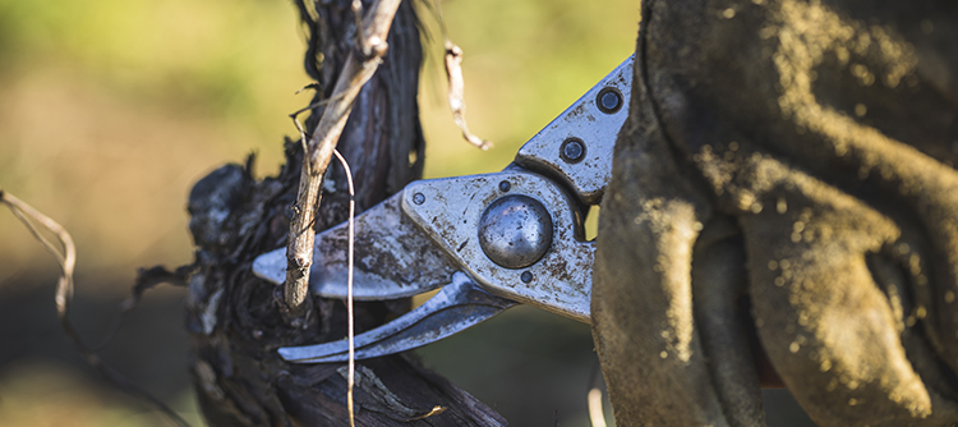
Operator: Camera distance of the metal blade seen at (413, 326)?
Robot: 7.4 inches
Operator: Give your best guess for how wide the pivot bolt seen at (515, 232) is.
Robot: 0.7 inches
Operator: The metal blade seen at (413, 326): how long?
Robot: 2.4 inches
